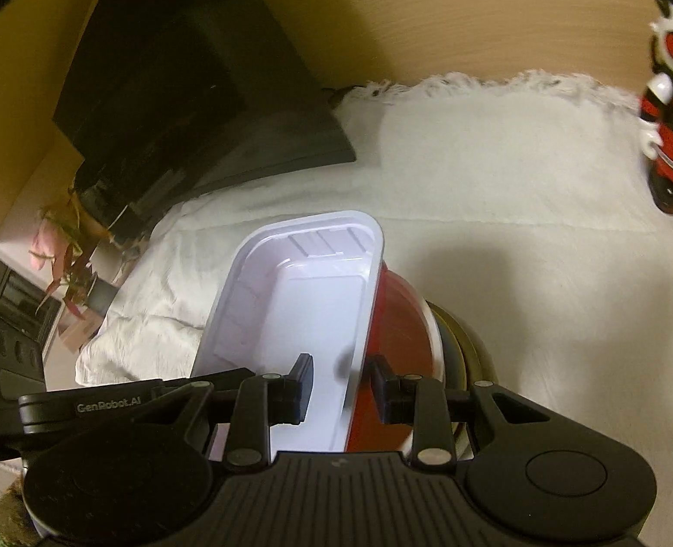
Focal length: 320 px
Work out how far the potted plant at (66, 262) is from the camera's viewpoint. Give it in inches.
23.9 inches

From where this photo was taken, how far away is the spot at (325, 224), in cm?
17.6 centimeters

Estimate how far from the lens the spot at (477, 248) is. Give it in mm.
313 millimeters

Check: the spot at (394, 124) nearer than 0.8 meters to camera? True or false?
true

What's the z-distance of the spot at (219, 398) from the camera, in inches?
3.4 inches

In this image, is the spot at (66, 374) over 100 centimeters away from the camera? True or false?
false

